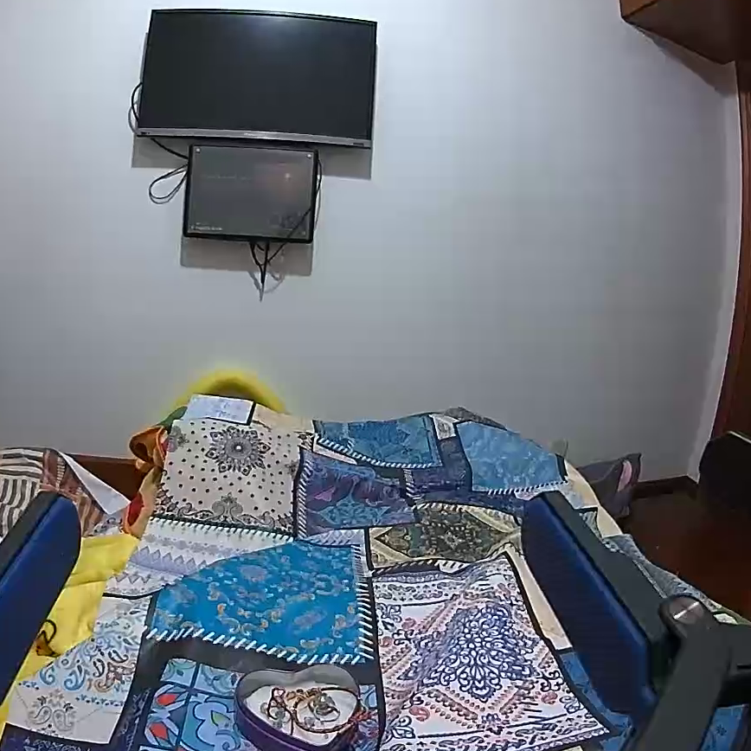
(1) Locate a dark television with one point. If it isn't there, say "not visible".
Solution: (x=257, y=77)
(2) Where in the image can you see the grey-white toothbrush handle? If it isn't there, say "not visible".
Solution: not visible
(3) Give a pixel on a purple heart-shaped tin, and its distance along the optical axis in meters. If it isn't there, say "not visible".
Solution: (x=304, y=715), 0.34 meters
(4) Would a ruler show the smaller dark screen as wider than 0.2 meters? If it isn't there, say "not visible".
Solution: Yes
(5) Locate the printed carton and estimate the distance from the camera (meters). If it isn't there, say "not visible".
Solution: not visible
